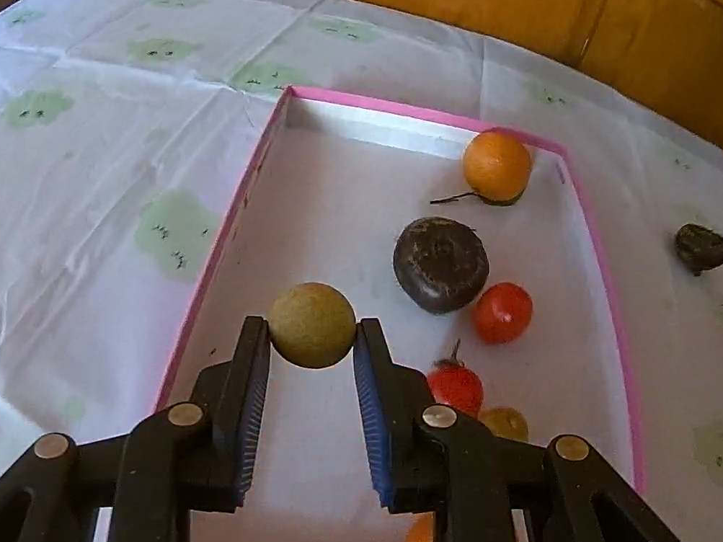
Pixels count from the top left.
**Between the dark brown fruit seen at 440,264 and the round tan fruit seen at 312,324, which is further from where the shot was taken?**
dark brown fruit

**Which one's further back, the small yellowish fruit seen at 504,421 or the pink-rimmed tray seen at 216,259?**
pink-rimmed tray

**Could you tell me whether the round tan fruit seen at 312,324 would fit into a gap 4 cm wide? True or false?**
True.

